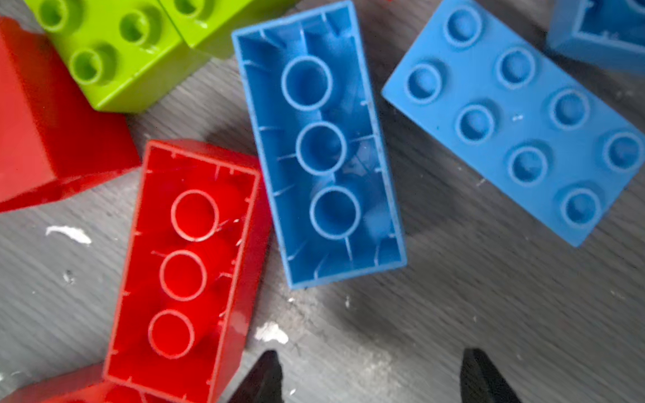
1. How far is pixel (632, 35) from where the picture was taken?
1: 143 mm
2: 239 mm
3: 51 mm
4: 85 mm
4
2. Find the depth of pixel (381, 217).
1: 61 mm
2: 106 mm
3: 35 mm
2
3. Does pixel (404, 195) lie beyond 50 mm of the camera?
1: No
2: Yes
2
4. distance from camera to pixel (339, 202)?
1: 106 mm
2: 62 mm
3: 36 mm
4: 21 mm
1
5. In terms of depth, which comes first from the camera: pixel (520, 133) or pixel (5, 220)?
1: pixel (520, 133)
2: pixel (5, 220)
1
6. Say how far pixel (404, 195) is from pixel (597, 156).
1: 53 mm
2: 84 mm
1
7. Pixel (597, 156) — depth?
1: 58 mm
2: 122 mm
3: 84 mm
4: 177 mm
3
